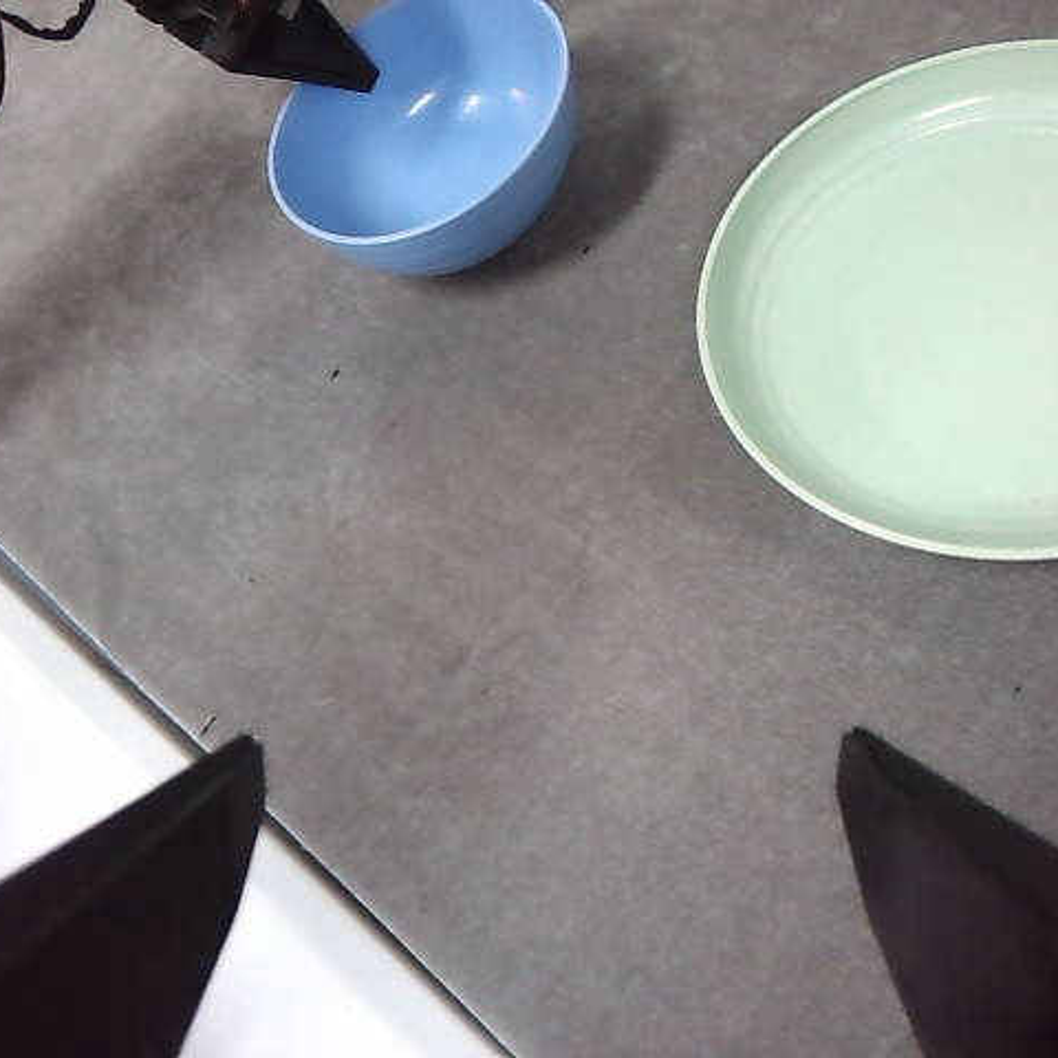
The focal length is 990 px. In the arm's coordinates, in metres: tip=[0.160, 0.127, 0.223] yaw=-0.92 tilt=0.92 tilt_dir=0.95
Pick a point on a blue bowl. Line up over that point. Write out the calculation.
Blue bowl: at (419, 133)
Spot straight below the gripper: (796, 934)
Error right in the picture: about -0.132 m
Error up in the picture: about 0.350 m
Picture right, in the arm's axes = (cos(yaw), sin(yaw)) = (cos(-0.92), sin(-0.92)) = (0.606, -0.796)
Picture up, in the arm's axes = (-sin(yaw), cos(yaw)) = (0.796, 0.606)
Move = error right * picture right + error up * picture up = -0.132 * (0.606, -0.796) + 0.350 * (0.796, 0.606) = (0.199, 0.317) m
Goal = tip + move = (0.160, 0.127) + (0.199, 0.317) = (0.359, 0.444) m
Length of the move = sqrt(0.199^2 + 0.317^2) = 0.374 m
Already lined up (within 0.02 m)? 0.374 >= 0.02, so no
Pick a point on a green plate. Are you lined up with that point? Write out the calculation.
Green plate: at (975, 289)
Spot straight below the gripper: (796, 934)
Error right in the picture: about 0.086 m
Error up in the picture: about 0.210 m
Picture right, in the arm's axes = (cos(yaw), sin(yaw)) = (cos(-0.92), sin(-0.92)) = (0.606, -0.796)
Picture up, in the arm's axes = (-sin(yaw), cos(yaw)) = (0.796, 0.606)
Move = error right * picture right + error up * picture up = 0.086 * (0.606, -0.796) + 0.210 * (0.796, 0.606) = (0.219, 0.059) m
Goal = tip + move = (0.160, 0.127) + (0.219, 0.059) = (0.379, 0.186) m
Length of the move = sqrt(0.219^2 + 0.059^2) = 0.227 m
Lined up (within 0.02 m)? 0.227 >= 0.02, so no
